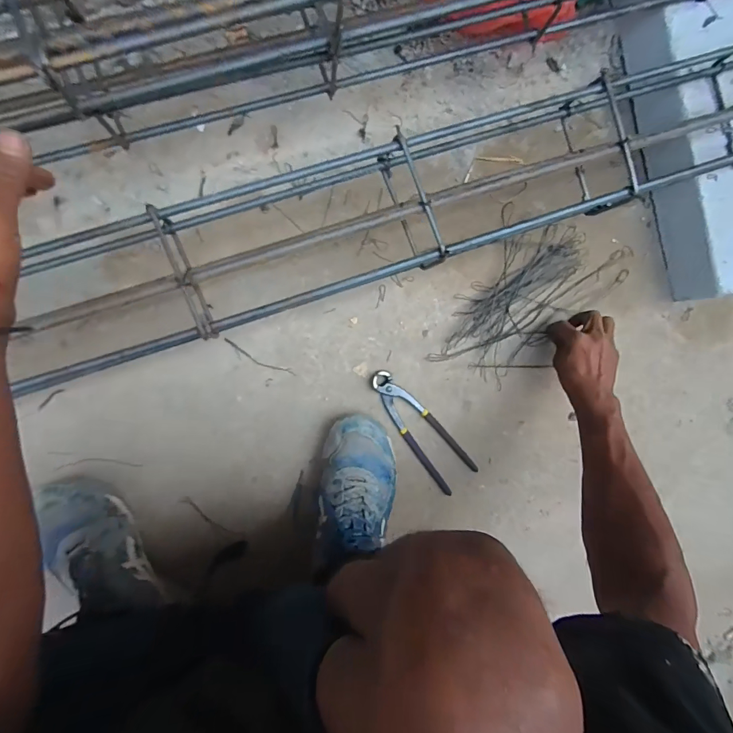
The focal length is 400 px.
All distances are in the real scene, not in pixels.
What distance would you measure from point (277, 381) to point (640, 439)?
591 mm

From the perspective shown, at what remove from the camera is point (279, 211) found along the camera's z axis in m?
0.555

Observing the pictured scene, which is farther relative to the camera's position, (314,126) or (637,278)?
(637,278)

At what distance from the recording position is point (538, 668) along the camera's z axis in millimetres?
161

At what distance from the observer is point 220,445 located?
558mm

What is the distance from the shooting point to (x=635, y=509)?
0.393 meters

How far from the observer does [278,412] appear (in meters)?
0.565

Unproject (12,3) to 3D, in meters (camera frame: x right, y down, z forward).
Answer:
(-0.271, -0.278, 0.304)

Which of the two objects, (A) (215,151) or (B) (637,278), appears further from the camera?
(B) (637,278)

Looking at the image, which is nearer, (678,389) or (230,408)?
(230,408)

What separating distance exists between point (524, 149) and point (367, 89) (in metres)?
0.243

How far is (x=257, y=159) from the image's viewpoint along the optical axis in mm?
548

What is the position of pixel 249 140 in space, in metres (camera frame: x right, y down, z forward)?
(-0.160, -0.309, 0.544)

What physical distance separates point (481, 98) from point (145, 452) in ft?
2.283

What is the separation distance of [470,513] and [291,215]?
517mm

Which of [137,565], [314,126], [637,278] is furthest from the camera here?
[637,278]

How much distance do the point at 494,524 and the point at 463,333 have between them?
0.301 m

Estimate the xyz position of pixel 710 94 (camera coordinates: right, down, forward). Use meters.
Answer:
(0.464, -0.367, 0.542)

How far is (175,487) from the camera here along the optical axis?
549 mm

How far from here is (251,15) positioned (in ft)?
1.130

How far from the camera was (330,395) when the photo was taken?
1.877 feet

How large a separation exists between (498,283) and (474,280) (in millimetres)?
35

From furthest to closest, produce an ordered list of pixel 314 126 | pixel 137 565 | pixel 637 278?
pixel 637 278
pixel 314 126
pixel 137 565
